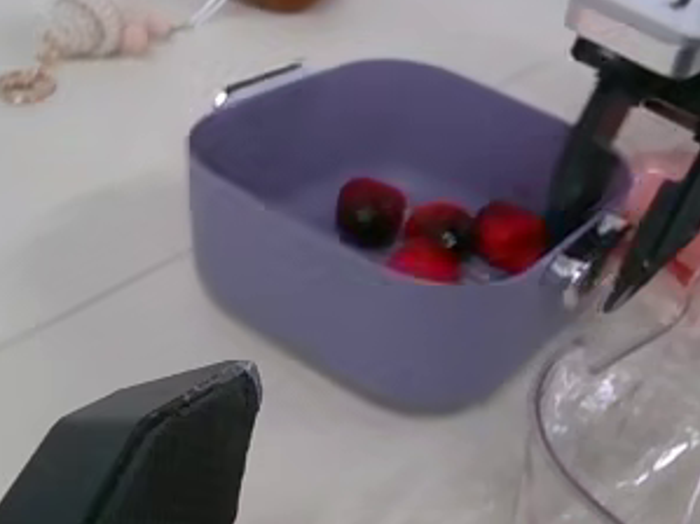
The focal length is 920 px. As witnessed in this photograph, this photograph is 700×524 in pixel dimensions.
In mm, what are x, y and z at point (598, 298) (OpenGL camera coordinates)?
(94, -14, -339)

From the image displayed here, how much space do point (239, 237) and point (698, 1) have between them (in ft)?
0.543

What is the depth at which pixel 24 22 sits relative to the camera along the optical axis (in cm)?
56.2

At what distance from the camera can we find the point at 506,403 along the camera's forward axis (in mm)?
309

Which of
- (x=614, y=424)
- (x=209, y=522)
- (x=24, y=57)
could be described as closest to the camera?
(x=209, y=522)

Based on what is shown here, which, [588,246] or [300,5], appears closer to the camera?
[588,246]

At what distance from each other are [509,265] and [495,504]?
0.116 metres

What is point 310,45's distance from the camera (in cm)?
57.1

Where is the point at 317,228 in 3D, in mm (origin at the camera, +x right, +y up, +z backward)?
(-13, 14, -396)

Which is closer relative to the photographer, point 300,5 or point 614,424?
point 614,424

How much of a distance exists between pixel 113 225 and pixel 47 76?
0.149 metres

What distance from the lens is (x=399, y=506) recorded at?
27.4 cm

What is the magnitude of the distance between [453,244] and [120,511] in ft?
1.024

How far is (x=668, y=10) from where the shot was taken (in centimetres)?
23.9

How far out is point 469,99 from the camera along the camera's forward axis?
15.96 inches

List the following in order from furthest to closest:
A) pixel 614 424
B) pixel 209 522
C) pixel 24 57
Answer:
pixel 24 57 → pixel 614 424 → pixel 209 522

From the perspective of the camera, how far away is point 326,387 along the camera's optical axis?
1.035 feet

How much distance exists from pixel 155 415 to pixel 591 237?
9.70 inches

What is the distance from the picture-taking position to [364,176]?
0.396m

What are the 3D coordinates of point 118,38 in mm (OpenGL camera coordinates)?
(-125, 122, -538)

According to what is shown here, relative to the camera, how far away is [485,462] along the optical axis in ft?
0.944

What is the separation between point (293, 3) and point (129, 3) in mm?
110
